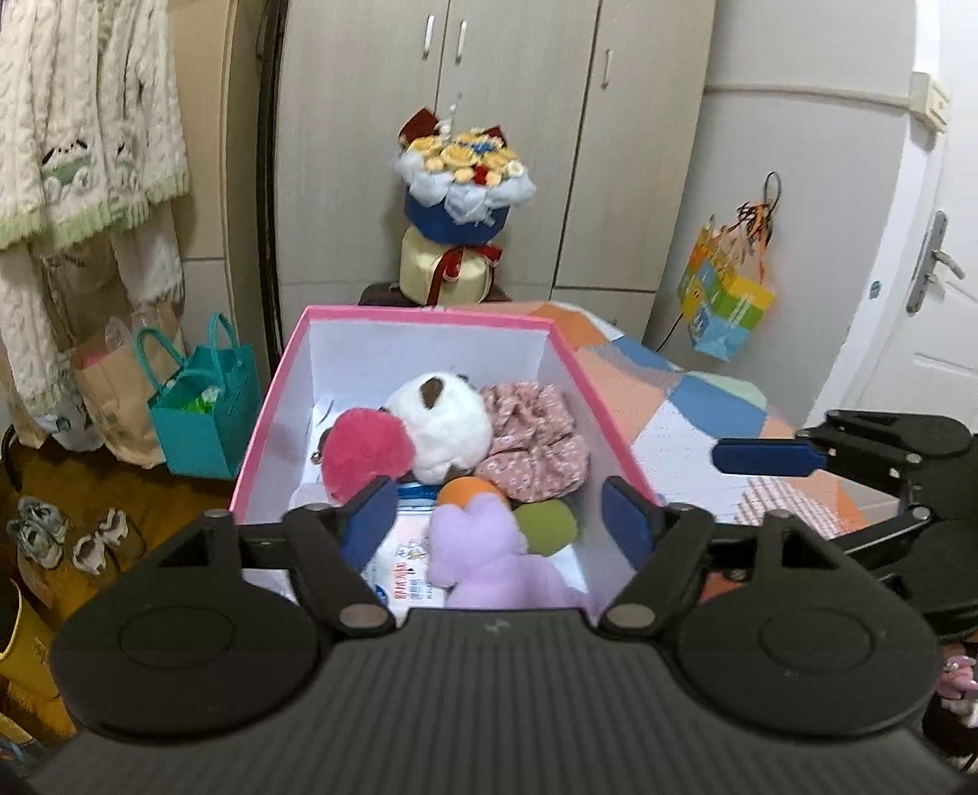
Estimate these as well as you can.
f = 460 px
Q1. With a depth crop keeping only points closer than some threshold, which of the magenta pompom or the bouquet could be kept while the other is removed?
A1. the magenta pompom

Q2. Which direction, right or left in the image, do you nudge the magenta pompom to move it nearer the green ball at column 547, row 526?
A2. right

